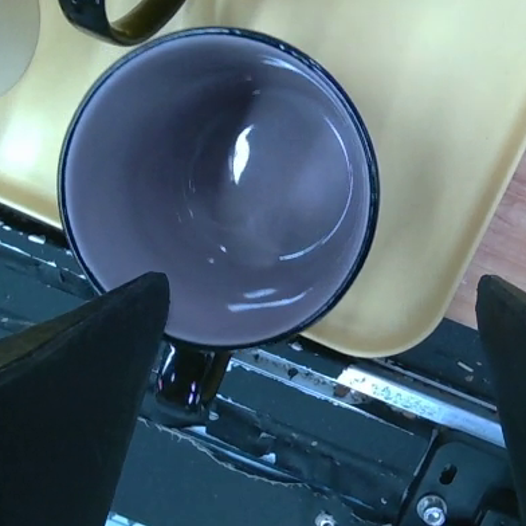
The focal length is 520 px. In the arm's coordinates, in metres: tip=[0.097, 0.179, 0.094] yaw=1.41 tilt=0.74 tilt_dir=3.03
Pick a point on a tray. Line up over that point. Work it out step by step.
Tray: at (446, 14)
Where the gripper would land: (332, 252)
Offset right in the image: about 0.045 m
Offset up in the image: about 0.096 m
Image right, in the arm's axes = (cos(yaw), sin(yaw)) = (cos(1.41), sin(1.41)) = (0.160, 0.987)
Image up, in the arm's axes = (-sin(yaw), cos(yaw)) = (-0.987, 0.160)
Move = offset right * image right + offset up * image up = 0.045 * (0.160, 0.987) + 0.096 * (-0.987, 0.160) = (-0.088, 0.060) m
Goal = tip + move = (0.097, 0.179) + (-0.088, 0.060) = (0.009, 0.239) m
Distance to move = sqrt((-0.088)^2 + 0.060^2) = 0.107 m
Lined up before moving (within 0.02 m)? 0.107 >= 0.02, so no
